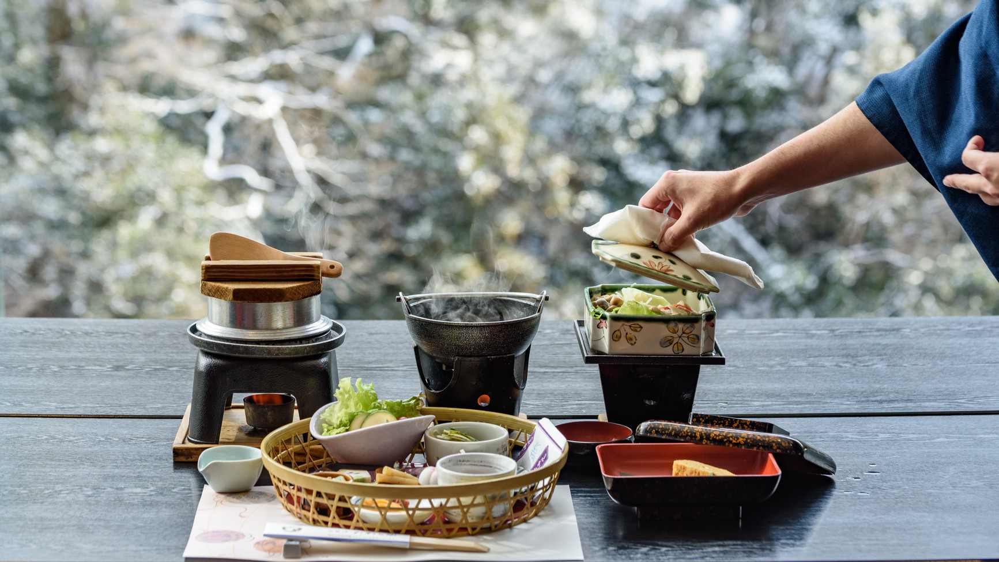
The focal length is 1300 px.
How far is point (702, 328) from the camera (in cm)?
149.4
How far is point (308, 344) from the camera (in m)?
1.475
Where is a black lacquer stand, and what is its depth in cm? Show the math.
Pixel: (645, 383)
Endpoints: (583, 361), (696, 390)
Size in the image = √((696 - 583)² + (390 - 361)²) = 117 px
Physical size ≈ 13.6 cm
Depth = focal length × physical size / size in the image = 1300 × 13.6 / 117 = 151.1 cm
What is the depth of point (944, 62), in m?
1.544
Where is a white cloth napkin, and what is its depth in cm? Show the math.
Pixel: (651, 234)
Endpoints: (600, 217), (762, 282)
Size in the image = √((762 - 600)² + (282 - 217)²) = 175 px
Physical size ≈ 20.9 cm
Depth = focal length × physical size / size in the image = 1300 × 20.9 / 175 = 155.3 cm
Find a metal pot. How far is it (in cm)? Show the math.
Pixel: (471, 323)
Endpoints: (406, 324), (539, 320)
Size in the image = √((539 - 406)² + (324 - 320)²) = 133 px
Physical size ≈ 15.6 cm
Depth = focal length × physical size / size in the image = 1300 × 15.6 / 133 = 152.5 cm
